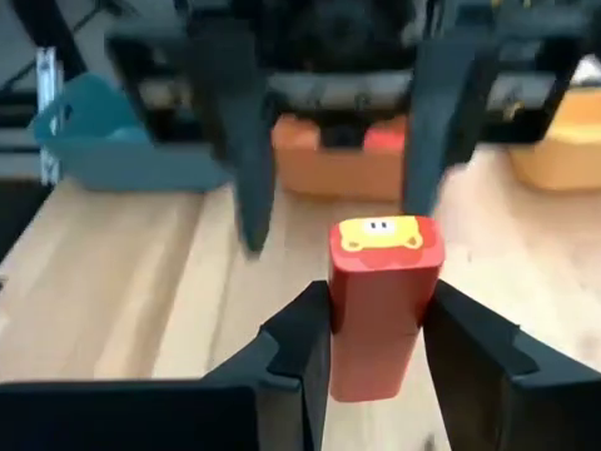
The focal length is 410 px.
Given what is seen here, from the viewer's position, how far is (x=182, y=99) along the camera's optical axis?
18.1 centimetres

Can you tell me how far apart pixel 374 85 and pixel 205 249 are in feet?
0.929

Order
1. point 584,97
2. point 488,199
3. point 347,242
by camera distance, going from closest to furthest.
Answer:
point 347,242 < point 488,199 < point 584,97

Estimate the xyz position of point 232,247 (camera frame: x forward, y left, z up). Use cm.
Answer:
(40.6, 6.6, -2.2)

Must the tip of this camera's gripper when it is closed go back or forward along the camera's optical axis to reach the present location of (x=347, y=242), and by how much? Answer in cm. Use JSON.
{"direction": "back", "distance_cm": 2.1}

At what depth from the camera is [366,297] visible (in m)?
0.089

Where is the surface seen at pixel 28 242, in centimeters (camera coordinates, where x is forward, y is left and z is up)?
(43.2, 27.4, -1.7)

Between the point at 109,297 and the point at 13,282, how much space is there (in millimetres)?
99

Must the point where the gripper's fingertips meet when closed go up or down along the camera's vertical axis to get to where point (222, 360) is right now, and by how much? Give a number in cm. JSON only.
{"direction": "down", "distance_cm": 8.7}

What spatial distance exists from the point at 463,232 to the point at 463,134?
10.31 inches

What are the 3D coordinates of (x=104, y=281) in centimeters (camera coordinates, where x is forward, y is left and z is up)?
(39.0, 18.0, -5.1)

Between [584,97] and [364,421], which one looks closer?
[364,421]

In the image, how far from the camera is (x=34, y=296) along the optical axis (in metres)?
0.385

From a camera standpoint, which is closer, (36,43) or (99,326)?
(99,326)

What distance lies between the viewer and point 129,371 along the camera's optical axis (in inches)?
12.84

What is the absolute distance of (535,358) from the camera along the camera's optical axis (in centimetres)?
6.1

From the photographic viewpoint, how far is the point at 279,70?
0.551 ft

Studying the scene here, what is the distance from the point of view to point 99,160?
43.4 cm

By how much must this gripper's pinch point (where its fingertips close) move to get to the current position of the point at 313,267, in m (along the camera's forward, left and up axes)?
(0.272, 0.007, -0.020)

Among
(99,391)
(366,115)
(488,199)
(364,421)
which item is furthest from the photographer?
(488,199)

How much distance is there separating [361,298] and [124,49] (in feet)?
0.456

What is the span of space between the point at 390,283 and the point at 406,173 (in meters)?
0.049

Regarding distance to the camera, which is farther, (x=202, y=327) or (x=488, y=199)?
(x=488, y=199)

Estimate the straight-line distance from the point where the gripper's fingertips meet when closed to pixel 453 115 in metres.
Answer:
0.073

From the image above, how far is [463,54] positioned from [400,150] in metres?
0.239

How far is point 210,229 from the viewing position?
42.4 cm

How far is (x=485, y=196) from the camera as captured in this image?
42.7 centimetres
